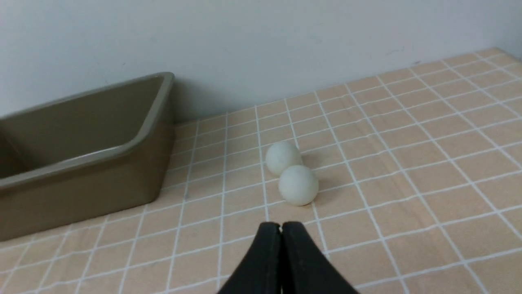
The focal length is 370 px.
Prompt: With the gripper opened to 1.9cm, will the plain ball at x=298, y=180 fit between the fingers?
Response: no

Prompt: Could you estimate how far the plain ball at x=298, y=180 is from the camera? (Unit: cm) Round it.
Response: 35

